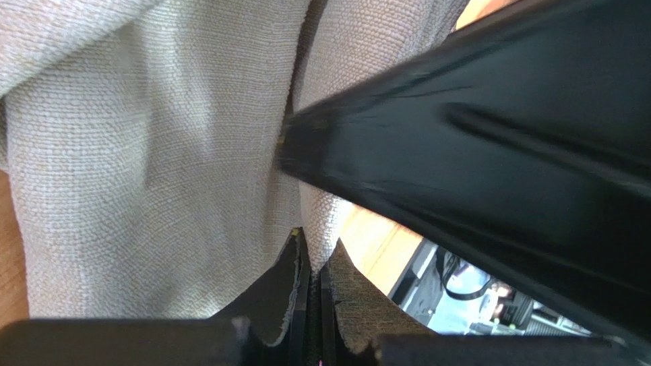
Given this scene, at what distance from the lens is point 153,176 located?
0.395 feet

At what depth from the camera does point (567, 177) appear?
76mm

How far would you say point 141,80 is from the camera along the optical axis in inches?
4.22

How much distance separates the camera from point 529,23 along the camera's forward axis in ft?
0.227

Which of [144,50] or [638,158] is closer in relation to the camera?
[638,158]

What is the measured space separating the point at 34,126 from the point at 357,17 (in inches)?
3.08

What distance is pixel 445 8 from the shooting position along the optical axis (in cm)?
11.3

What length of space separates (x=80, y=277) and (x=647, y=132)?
0.392 ft

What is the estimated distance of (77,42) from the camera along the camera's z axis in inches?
3.20

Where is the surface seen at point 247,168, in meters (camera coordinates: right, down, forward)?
(-0.026, -0.005, 0.145)

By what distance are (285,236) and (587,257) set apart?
0.103 m

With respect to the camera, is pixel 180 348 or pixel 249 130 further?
pixel 249 130

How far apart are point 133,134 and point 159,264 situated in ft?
0.137

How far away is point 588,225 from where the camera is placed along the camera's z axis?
7.6cm

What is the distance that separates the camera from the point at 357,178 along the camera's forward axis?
89 millimetres

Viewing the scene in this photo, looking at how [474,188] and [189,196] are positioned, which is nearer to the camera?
[474,188]

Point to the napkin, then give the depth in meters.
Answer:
(133, 141), 0.109 meters

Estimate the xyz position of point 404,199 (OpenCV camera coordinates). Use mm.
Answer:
(15, 3, 87)
